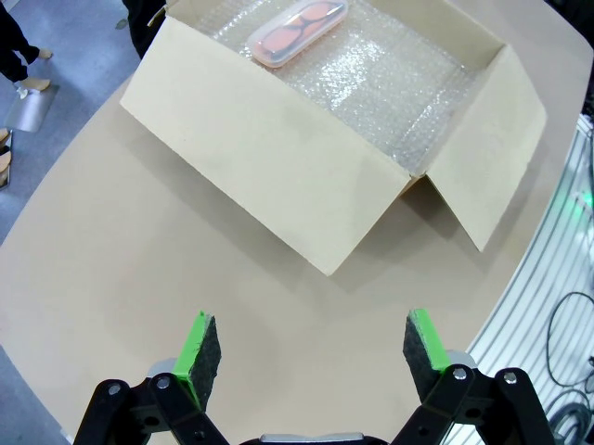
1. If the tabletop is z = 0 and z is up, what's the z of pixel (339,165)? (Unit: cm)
around 8.9cm
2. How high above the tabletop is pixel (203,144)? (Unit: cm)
around 5.9cm
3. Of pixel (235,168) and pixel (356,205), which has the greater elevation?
pixel (356,205)
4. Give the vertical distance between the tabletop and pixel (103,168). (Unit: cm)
around 0.0cm
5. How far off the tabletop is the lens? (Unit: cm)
around 38.3cm
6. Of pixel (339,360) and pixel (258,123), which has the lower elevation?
pixel (339,360)
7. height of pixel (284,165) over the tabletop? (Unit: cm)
around 7.4cm
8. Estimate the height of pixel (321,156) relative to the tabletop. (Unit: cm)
around 8.7cm
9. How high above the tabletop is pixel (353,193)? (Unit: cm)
around 8.4cm
